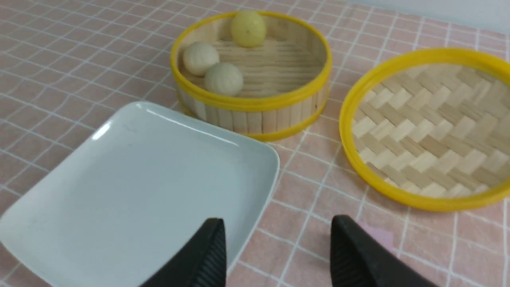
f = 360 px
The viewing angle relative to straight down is 44 degrees.
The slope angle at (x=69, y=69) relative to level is 0 degrees.
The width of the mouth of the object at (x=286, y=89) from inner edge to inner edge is 21.4 cm.
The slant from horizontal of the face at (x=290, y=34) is 81 degrees.
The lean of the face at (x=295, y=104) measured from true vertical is 3 degrees.
